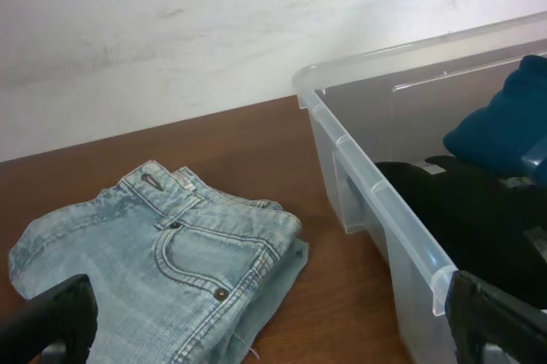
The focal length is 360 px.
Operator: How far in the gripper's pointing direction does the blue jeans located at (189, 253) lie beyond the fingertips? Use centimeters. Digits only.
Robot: 16.6
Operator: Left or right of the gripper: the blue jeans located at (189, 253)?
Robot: left
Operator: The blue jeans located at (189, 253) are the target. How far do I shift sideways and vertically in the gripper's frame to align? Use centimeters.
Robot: left by 7.0; down by 12.6
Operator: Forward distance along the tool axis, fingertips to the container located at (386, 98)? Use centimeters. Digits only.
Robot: 28.1
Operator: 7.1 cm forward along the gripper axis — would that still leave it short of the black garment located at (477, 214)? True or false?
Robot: True
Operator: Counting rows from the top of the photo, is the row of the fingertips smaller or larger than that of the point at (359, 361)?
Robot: Smaller
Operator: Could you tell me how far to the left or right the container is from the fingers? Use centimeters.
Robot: right by 11.0
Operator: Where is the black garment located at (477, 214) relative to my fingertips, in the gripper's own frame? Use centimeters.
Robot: right by 13.7; down by 6.5; forward by 13.3
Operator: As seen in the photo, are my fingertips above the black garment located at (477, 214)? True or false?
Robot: False
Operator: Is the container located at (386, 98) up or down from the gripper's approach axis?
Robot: down
